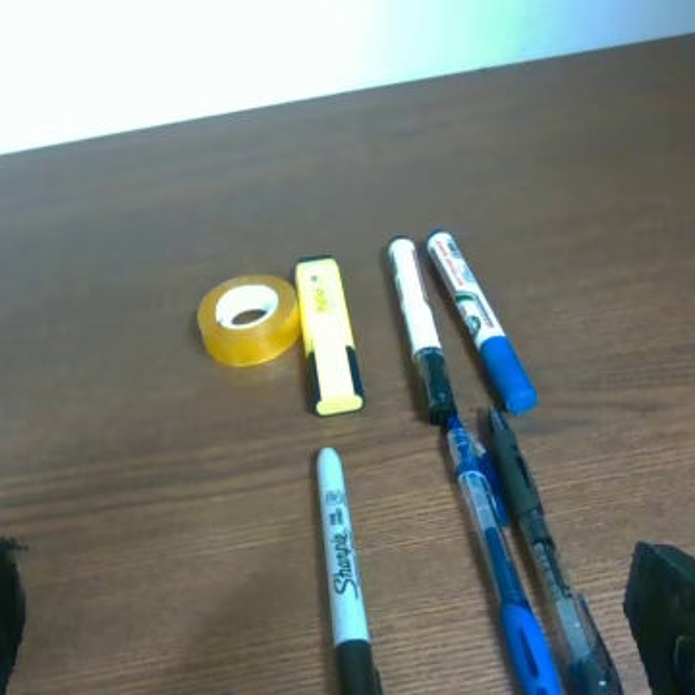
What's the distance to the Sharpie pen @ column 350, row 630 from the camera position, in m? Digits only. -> 0.217
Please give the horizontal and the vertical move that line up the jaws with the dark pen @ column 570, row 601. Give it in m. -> right 0.085 and down 0.104
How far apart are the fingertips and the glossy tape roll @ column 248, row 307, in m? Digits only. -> 0.264
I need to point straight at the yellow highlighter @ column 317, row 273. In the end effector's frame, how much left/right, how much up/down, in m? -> left 0.009 and down 0.041
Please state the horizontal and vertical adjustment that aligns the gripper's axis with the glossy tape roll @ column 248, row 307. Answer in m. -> left 0.047 and down 0.055
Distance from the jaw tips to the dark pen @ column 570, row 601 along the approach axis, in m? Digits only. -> 0.092
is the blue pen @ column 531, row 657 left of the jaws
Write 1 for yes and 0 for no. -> 0
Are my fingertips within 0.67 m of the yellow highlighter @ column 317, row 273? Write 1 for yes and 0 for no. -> 1
